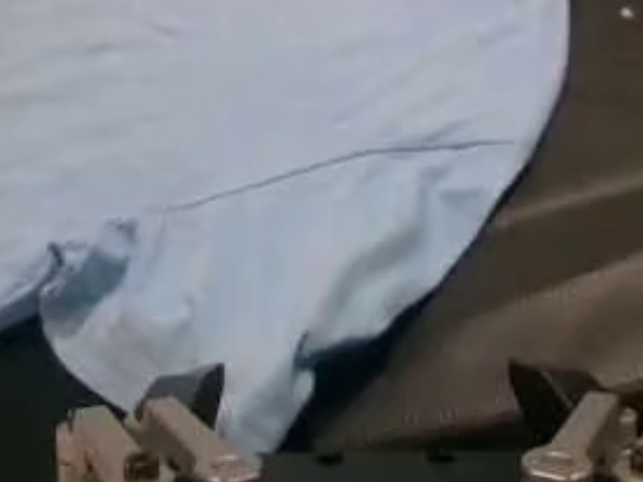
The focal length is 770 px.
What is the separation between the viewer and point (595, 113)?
0.32m

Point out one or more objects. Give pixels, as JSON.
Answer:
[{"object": "shirt", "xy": [164, 59]}]

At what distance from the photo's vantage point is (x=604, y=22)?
35.6 cm

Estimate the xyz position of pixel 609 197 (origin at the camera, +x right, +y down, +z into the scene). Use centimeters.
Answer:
(11.0, -1.7, 29.1)

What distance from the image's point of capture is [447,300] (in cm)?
28.4

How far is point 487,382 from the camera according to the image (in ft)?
0.85

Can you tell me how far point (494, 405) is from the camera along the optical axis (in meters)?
0.26

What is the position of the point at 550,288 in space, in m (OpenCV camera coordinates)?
(0.082, 0.017, 0.274)

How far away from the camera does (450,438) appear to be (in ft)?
0.85

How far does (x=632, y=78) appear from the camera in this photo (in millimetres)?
329

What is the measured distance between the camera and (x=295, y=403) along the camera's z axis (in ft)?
0.88
